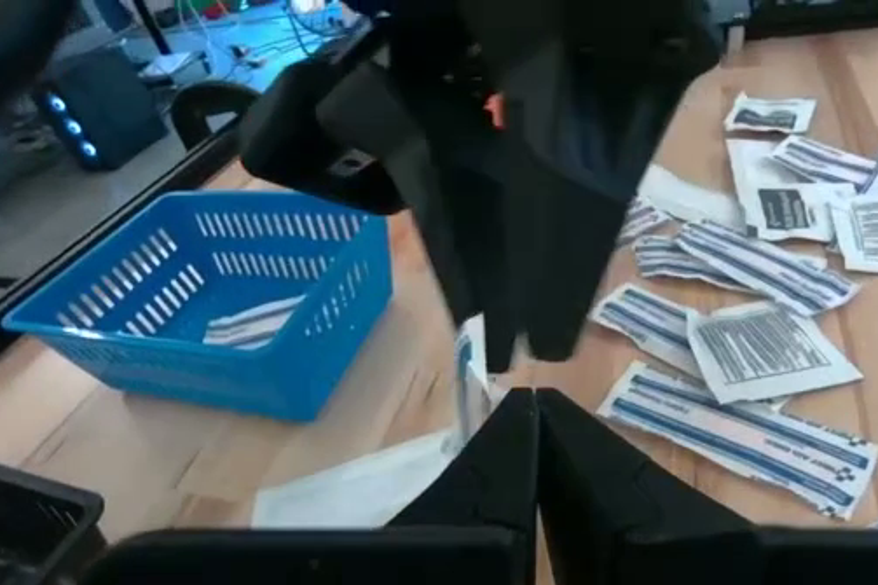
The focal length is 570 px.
[request] Not the length, the width: how wide is the plain white packet at (767,357)? (Unit: centimetres)
[reply] 5.3
[request] Of the plain white packet at (767,357) and the blue-striped packet at (798,454), which lies nearer to the camera?
[reply] blue-striped packet
[request] Now find how far the blue-striped packet at (798,454) is from the plain white packet at (767,357). (Unit: centimetres)
[reply] 4.5
